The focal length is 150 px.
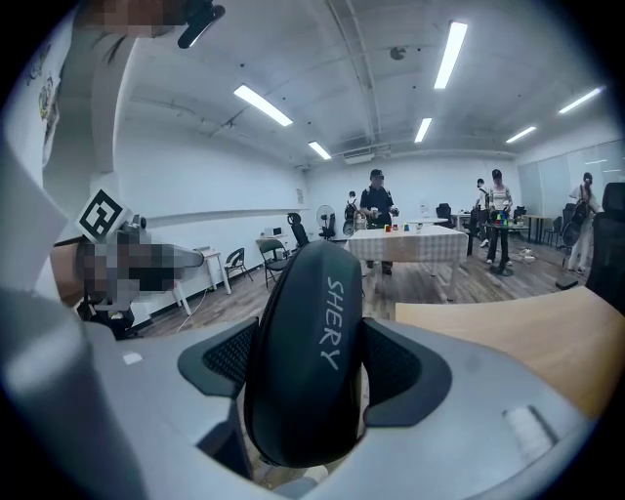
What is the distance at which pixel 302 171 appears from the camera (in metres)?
5.376

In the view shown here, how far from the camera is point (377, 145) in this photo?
146.94 inches

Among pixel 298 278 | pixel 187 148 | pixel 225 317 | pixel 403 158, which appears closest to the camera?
pixel 298 278

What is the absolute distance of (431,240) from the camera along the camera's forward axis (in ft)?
3.973

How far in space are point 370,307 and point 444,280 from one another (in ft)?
4.124

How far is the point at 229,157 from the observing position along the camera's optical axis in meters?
2.767

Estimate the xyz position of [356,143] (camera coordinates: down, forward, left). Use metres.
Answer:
(-3.428, 4.122, -1.491)

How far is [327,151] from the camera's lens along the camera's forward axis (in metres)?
3.599

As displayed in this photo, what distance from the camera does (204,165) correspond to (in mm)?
2315

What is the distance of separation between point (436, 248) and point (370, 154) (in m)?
4.221

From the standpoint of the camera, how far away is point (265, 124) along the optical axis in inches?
105.68

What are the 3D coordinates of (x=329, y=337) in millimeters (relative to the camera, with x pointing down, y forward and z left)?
(54, 82, -11)

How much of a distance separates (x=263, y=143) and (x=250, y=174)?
892mm

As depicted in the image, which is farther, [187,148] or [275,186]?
[275,186]

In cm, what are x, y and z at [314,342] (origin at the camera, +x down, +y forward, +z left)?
(5.4, 7.6, -0.2)

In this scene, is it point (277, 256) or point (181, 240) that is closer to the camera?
point (181, 240)

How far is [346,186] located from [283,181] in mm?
2262

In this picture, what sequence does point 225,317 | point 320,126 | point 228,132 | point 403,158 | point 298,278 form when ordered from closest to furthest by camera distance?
point 298,278, point 225,317, point 228,132, point 320,126, point 403,158

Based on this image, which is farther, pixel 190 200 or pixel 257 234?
pixel 257 234

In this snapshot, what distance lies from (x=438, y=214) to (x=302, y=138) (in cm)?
496.3

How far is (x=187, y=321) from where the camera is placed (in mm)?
1550

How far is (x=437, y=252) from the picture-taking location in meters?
1.194

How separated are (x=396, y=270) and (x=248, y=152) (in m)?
4.259
